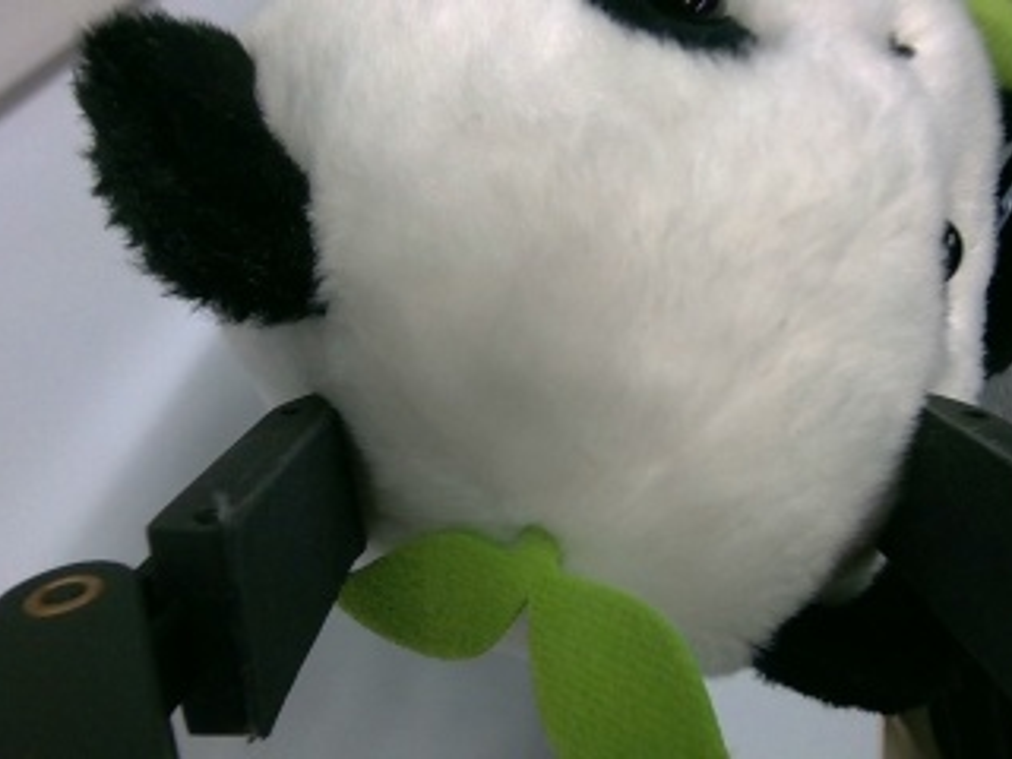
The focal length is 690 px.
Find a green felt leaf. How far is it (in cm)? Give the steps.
Position in the image: (621, 697)
Edges: (532, 667), (694, 667)
Size in the image = 694 - 532 = 162 px
Physical size ≈ 1.8 cm
Distance = focal length * physical size / size in the image = 690 * 1.8 / 162 = 7.7 cm
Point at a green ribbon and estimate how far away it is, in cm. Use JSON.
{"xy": [441, 596], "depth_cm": 8.6}
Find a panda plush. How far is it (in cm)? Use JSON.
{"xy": [580, 229], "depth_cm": 7.1}
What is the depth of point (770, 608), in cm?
8.4
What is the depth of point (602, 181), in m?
0.07
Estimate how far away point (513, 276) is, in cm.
7.5
